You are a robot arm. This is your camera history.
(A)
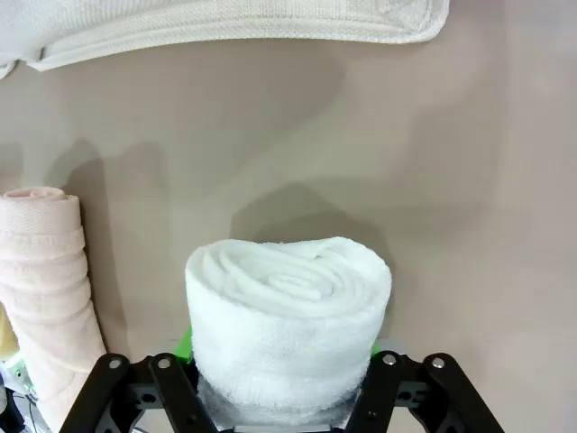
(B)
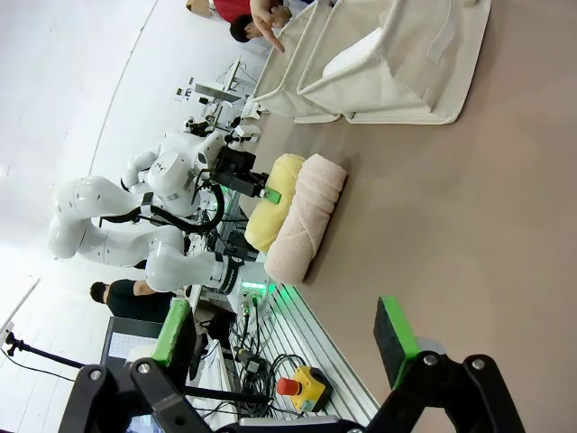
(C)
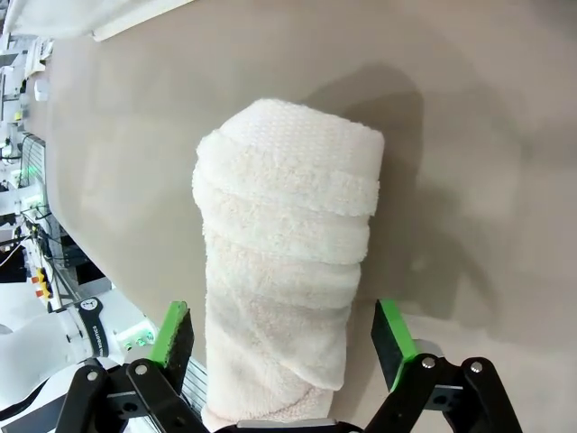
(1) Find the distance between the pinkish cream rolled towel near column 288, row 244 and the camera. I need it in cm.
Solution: 11.5
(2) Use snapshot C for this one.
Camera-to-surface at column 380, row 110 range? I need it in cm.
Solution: 14.4
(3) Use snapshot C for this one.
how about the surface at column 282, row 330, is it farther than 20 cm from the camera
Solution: No
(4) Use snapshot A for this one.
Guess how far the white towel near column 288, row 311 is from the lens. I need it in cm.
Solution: 8.7
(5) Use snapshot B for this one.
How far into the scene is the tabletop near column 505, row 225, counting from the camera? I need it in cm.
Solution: 25.2
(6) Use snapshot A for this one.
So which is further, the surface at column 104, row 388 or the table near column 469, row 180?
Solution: table near column 469, row 180
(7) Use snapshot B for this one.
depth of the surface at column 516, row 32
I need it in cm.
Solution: 26.7
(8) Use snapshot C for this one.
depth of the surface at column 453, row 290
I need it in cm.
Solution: 13.7
